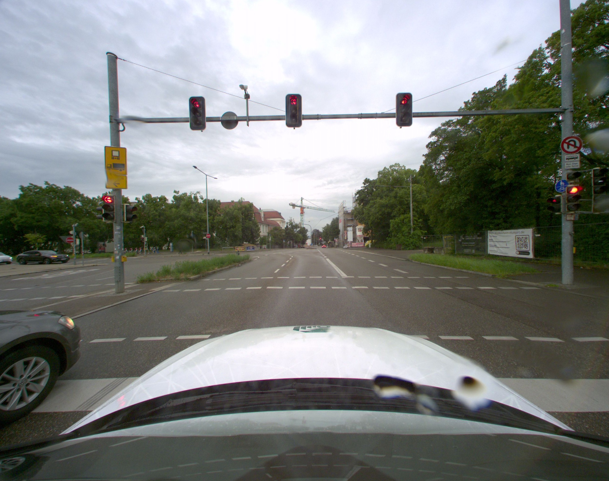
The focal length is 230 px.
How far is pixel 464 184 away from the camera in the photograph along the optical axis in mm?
14769

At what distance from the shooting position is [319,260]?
18040mm

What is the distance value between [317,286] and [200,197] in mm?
53110

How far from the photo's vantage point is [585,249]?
11.1 m

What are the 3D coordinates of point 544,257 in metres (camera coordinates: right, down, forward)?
(13.87, 1.08, 13.38)

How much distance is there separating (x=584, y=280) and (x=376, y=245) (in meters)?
38.8

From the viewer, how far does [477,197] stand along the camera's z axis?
56.5 feet

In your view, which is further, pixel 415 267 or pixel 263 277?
pixel 415 267

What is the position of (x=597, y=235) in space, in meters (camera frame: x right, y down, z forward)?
(13.25, -0.15, 10.45)

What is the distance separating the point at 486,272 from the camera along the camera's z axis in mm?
10101

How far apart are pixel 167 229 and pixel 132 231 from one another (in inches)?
245

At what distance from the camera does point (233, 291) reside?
7086mm

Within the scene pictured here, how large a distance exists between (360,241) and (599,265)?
2409 inches

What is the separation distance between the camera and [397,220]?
34223 mm

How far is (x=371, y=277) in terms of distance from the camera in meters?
9.65

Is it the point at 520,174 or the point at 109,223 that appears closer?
the point at 520,174

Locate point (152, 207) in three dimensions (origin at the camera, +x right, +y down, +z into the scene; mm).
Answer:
(-34163, -6743, 49681)

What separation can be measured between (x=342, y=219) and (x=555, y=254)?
210 feet

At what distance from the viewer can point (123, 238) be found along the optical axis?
50.3 meters

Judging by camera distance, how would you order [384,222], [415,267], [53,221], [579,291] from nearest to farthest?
[579,291]
[415,267]
[384,222]
[53,221]

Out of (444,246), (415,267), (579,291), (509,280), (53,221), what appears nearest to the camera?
(579,291)

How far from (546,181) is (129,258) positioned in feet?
131
